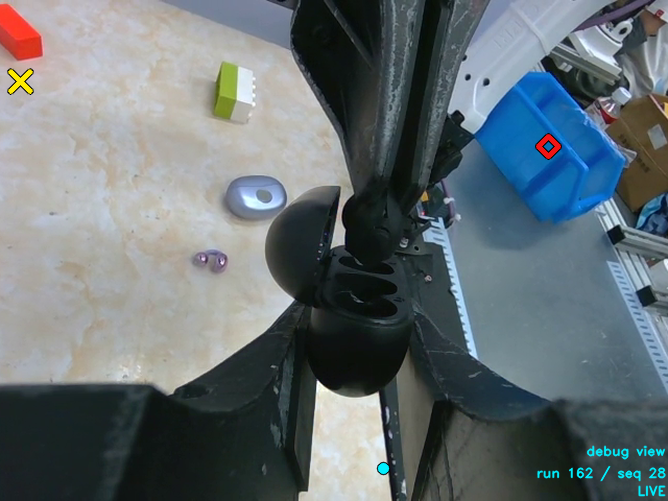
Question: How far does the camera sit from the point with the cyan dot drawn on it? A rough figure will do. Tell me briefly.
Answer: Around 394mm.

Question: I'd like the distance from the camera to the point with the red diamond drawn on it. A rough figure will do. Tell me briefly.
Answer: Estimated at 663mm.

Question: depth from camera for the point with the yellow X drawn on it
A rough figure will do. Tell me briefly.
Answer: Estimated at 454mm.

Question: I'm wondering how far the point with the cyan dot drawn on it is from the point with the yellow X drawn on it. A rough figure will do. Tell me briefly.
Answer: About 505mm, straight-line.

